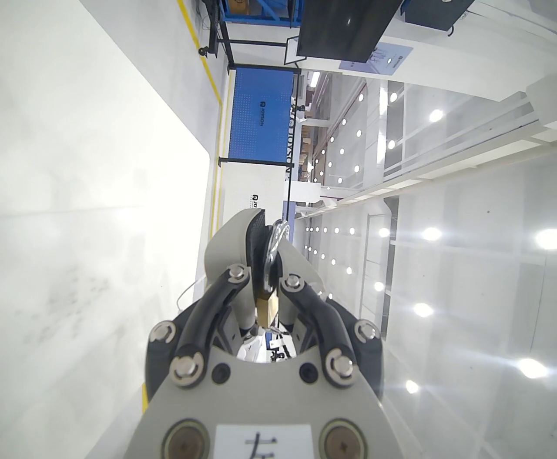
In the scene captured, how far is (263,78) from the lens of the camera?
11.078ft

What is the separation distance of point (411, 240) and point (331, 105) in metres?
5.17

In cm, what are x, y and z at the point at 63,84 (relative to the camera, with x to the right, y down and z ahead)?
(-21.5, -15.0, 19.3)

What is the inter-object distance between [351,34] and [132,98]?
2.69m

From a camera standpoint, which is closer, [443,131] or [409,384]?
[443,131]

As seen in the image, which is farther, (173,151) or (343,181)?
(343,181)

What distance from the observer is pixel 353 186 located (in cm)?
681.4

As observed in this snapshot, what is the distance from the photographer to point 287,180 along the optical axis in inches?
141.89

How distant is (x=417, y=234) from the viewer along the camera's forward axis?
504.9 cm

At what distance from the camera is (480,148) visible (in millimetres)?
3604

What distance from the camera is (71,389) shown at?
0.800 ft

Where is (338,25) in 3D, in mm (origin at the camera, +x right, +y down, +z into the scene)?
(666, -2025, 1928)

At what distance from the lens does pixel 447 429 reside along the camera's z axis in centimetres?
403.2

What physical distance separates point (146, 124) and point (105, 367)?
15.91 inches

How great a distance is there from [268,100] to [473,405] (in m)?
7.10

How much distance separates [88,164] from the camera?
0.24 m

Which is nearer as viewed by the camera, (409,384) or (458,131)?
(458,131)

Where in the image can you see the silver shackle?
(276, 237)
